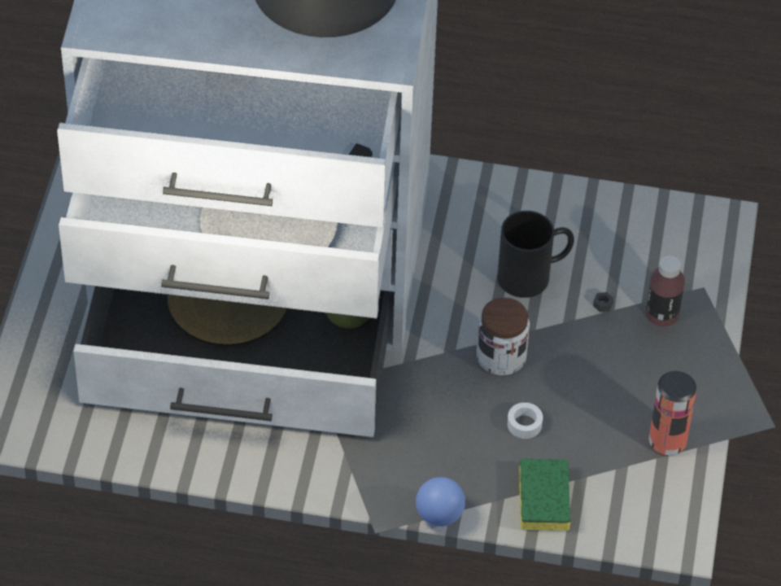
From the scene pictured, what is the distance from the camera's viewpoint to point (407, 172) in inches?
143.81

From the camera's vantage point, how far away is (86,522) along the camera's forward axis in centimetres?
487.8

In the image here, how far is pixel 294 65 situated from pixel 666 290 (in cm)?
71.1

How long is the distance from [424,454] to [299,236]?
0.37 m

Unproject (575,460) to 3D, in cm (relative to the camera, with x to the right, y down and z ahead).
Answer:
(25.7, 23.2, 385.1)

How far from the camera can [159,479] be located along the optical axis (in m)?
3.81

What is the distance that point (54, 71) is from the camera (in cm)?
554.4

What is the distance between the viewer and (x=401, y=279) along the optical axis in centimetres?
383.1

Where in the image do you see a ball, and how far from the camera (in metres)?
[440,501], 3.729 metres

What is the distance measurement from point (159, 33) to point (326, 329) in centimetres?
58.9

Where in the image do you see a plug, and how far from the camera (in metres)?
(357, 150), 3.615 metres

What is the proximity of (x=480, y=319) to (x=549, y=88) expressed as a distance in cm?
171.8

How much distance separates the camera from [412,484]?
12.530 feet

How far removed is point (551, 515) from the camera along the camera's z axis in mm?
3762

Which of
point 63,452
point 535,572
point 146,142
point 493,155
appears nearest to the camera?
point 146,142

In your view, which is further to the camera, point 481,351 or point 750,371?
point 750,371

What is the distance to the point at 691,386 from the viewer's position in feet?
12.36

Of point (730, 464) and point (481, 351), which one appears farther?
point (730, 464)

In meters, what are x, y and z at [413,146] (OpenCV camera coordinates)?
(0.031, -0.194, 3.687)
